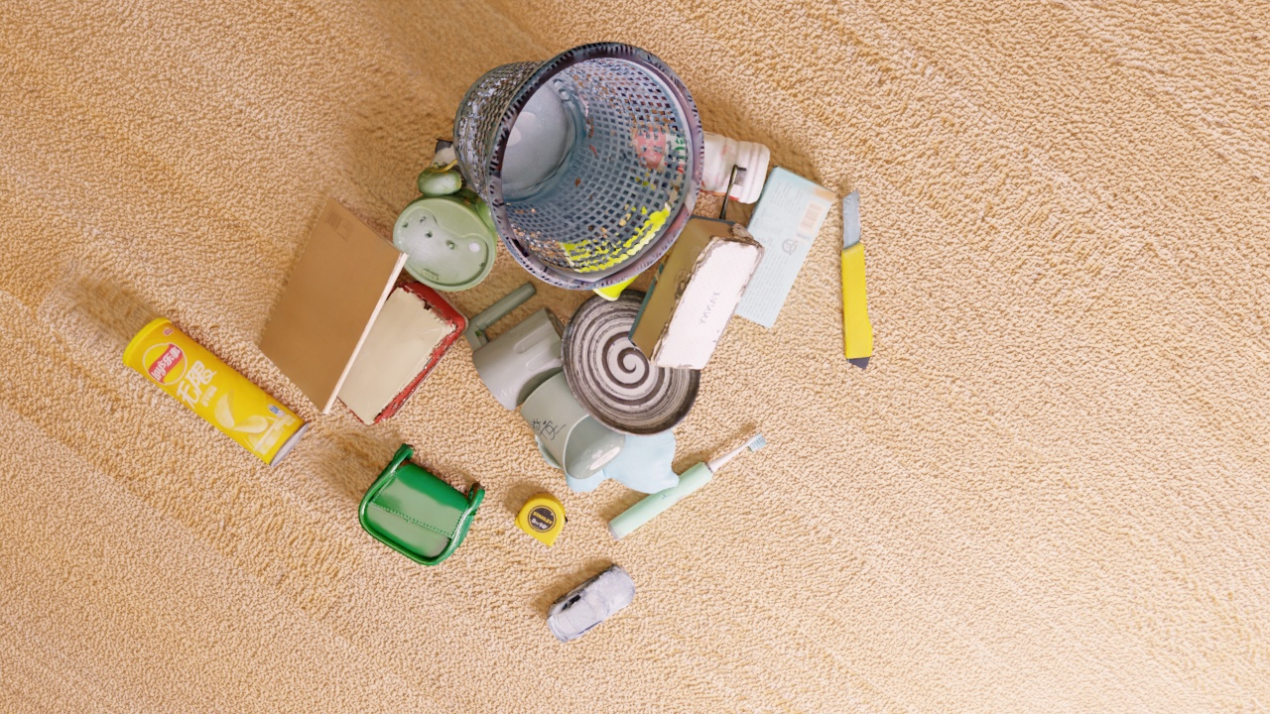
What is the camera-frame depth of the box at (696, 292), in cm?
99.9
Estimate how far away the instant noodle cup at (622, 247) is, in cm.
100.6
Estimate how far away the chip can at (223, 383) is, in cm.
108.8
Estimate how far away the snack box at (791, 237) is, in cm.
104.8
